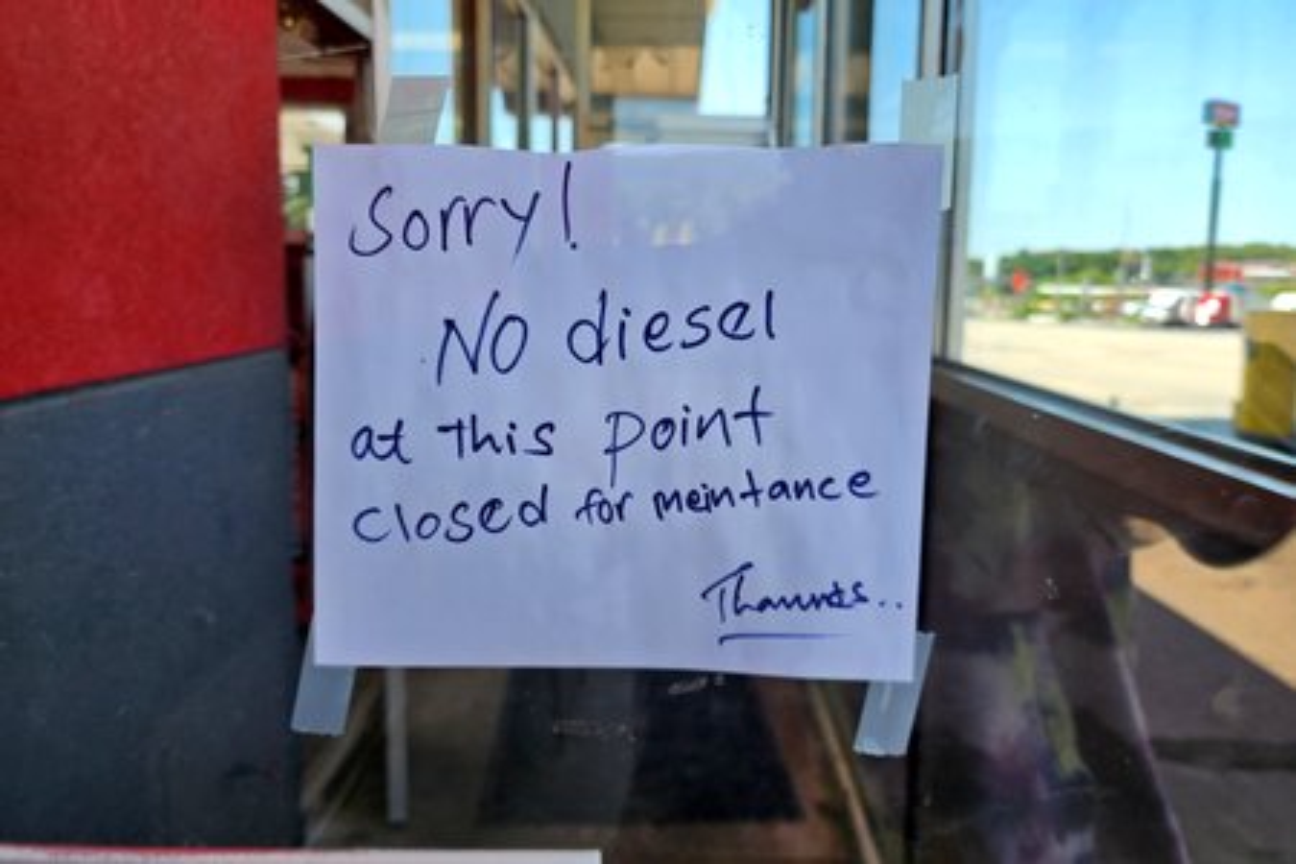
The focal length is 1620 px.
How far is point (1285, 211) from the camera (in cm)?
83.7
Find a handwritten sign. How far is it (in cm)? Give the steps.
Pixel: (623, 407)
Opposite edges: (318, 413), (923, 401)
Size in the image = sqrt((923 - 318)^2 + (413 - 401)^2) = 605 px
True size: about 25.7 cm
Depth = focal length * true size / size in the image = 1620 * 25.7 / 605 = 68.8 cm
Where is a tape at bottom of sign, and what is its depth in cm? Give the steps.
Pixel: (894, 707)
Opposite edges: (871, 753), (931, 635)
Size in the image = sqrt((931 - 871)^2 + (753 - 635)^2) = 132 px
True size: about 5.9 cm
Depth = focal length * true size / size in the image = 1620 * 5.9 / 132 = 72.4 cm
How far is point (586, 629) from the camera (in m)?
0.70
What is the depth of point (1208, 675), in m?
0.79
